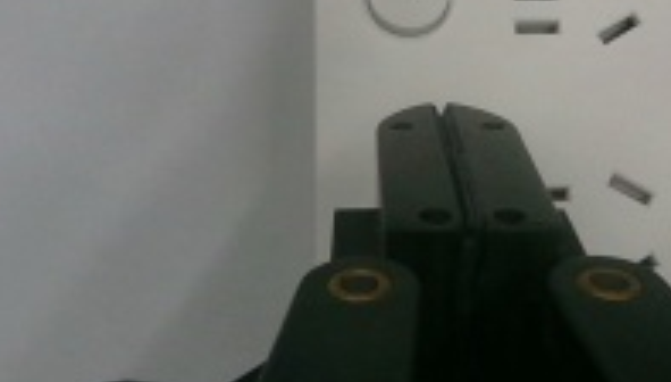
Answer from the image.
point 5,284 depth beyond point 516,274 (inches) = 3.1
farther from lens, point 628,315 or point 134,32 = point 134,32
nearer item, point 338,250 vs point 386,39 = point 338,250
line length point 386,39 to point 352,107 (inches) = 0.5
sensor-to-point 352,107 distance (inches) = 5.1
